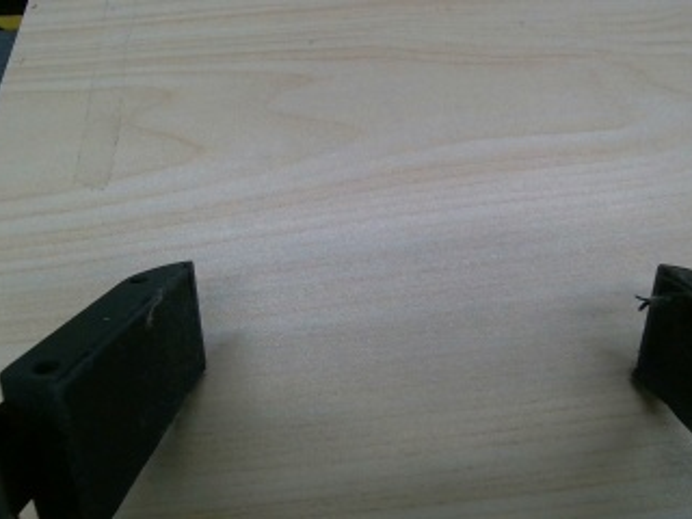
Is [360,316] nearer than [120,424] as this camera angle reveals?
No

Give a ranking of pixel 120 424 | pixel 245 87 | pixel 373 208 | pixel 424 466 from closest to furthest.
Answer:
pixel 120 424 → pixel 424 466 → pixel 373 208 → pixel 245 87

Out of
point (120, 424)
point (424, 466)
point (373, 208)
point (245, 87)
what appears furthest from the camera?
point (245, 87)

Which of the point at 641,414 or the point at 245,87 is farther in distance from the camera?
the point at 245,87

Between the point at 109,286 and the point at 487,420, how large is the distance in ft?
0.299

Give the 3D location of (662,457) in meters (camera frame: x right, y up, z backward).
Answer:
(0.063, -0.039, -0.088)

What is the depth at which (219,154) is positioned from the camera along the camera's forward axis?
130 mm

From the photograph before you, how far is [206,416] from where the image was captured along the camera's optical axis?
0.326 ft

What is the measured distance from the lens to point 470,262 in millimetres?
110

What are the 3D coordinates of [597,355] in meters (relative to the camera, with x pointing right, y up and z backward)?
(0.055, -0.021, -0.098)

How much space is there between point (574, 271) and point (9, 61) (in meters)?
0.177

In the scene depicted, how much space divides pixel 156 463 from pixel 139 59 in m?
0.118

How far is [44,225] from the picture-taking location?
124mm

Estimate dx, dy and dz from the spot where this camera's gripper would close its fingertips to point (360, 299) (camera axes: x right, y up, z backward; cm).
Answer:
(-1.4, -0.2, 0.5)

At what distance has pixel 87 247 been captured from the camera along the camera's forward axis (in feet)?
0.393

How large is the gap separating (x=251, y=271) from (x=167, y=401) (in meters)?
0.041

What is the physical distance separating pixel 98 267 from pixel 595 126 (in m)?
0.134

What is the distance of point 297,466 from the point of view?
9.4cm

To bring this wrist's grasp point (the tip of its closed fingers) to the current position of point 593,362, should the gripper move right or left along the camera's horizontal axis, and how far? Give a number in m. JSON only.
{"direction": "right", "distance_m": 0.036}

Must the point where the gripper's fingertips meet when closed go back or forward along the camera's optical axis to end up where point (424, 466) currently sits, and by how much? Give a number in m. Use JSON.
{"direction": "back", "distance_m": 0.021}

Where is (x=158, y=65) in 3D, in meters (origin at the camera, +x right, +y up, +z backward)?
(-0.057, 0.059, -0.147)

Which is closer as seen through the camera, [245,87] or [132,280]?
[132,280]

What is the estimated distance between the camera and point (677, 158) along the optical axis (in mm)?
118

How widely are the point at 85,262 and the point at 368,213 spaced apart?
0.229 ft

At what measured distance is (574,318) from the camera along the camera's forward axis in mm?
102

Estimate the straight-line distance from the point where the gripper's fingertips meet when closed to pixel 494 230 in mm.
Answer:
24

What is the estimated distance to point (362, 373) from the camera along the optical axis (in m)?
0.100
